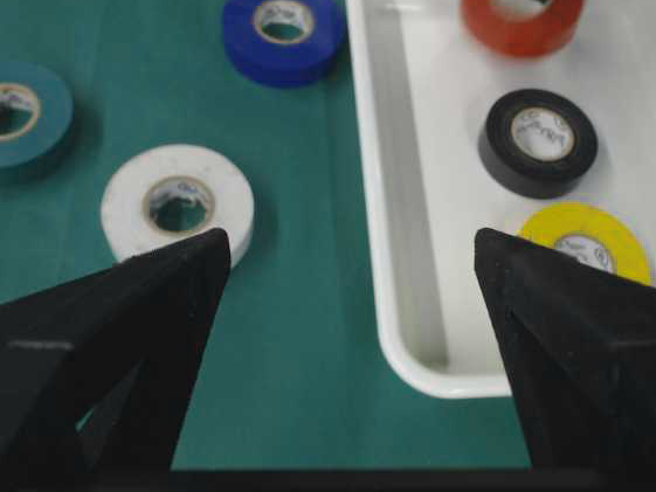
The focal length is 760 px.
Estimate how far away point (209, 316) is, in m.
0.144
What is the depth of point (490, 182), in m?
0.437
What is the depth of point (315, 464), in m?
0.349
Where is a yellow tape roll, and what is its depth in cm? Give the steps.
Position in the image: (578, 229)
Opposite edges: (536, 213), (645, 258)
Apparent span = sqrt((645 - 536)^2 + (258 - 213)^2) = 118 px
True span ≈ 6.2 cm
Depth = focal length * true span / apparent span = 760 * 6.2 / 118 = 39.9 cm
